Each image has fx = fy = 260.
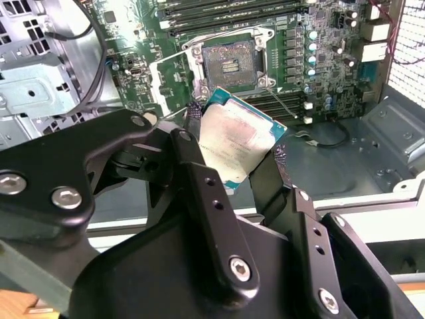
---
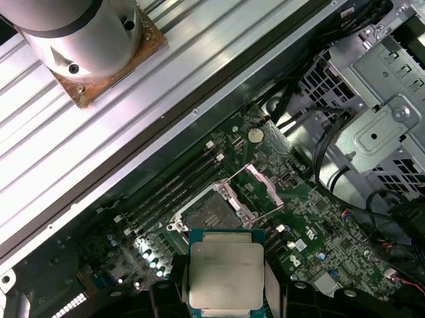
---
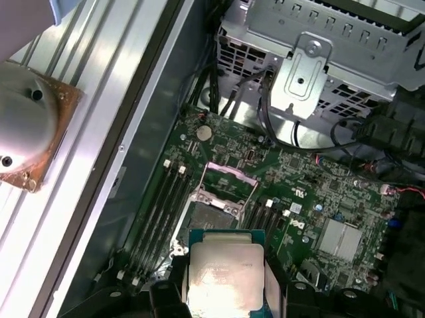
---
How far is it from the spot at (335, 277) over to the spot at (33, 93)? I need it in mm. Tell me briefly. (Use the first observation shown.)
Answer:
About 282 millimeters, straight-line.
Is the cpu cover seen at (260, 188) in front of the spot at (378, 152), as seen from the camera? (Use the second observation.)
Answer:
no
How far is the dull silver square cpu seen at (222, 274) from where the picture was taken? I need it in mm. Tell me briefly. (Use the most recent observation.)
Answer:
Approximately 149 millimeters.
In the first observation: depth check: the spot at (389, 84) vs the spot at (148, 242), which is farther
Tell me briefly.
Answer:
The more distant is the spot at (389, 84).
